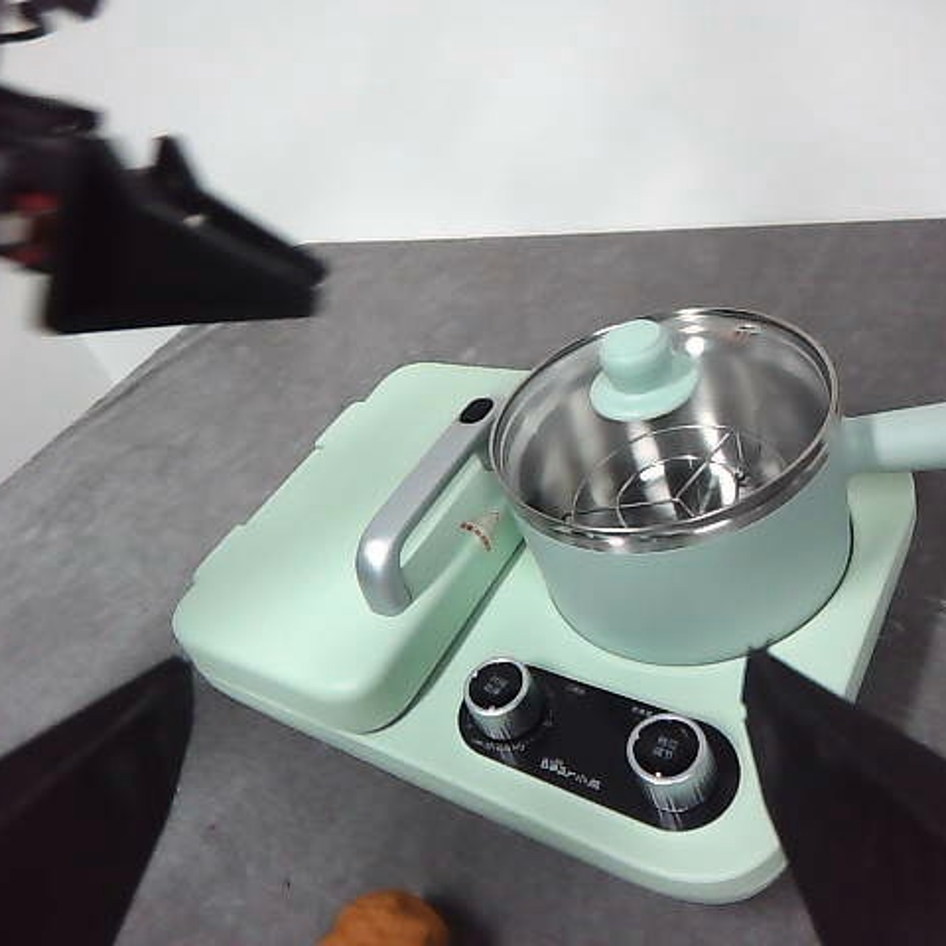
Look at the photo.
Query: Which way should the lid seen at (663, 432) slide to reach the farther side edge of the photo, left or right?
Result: left
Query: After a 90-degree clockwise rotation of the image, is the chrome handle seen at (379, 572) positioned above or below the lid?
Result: above
